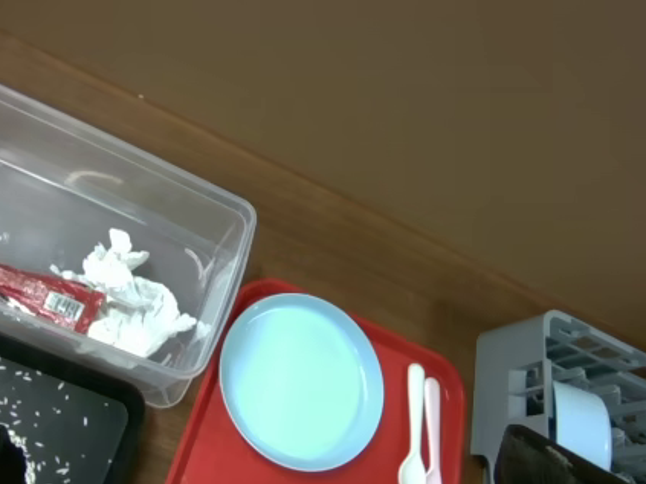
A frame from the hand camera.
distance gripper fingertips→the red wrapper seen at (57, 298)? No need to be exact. Around 39cm to the red wrapper seen at (57, 298).
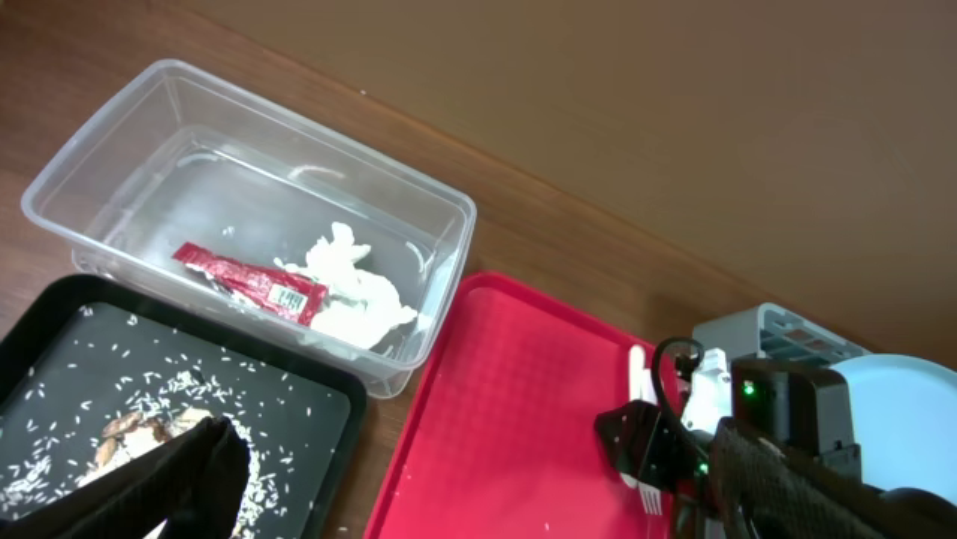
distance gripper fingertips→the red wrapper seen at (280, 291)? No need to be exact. Around 39cm to the red wrapper seen at (280, 291).
